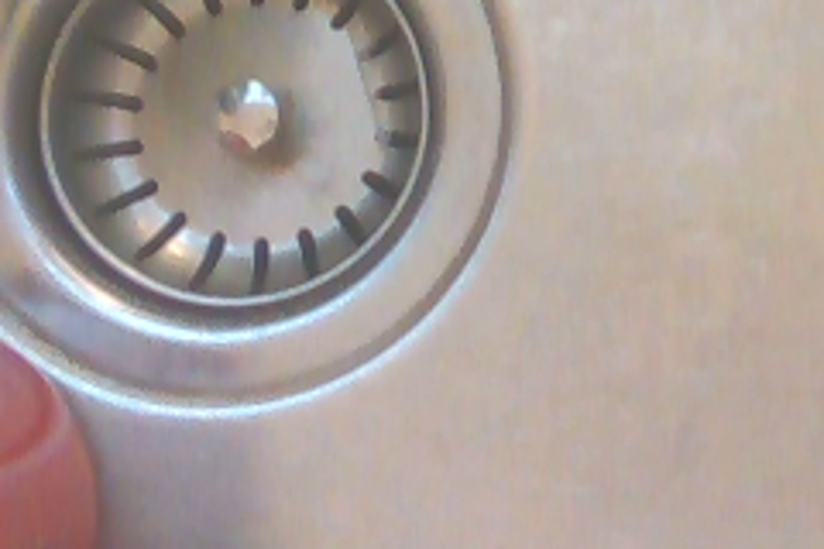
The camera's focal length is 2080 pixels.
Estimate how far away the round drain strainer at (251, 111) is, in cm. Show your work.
Actual span ≈ 7.7 cm
Opposite edges: (41, 146), (427, 82)
Apparent span = √((427 - 41)² + (146 - 82)²) = 391 px
Distance from the camera = focal length · actual span / apparent span = 2080 · 7.7 / 391 = 41.0 cm
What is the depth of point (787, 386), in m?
0.404
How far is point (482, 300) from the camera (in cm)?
40.6
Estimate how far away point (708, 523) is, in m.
0.403
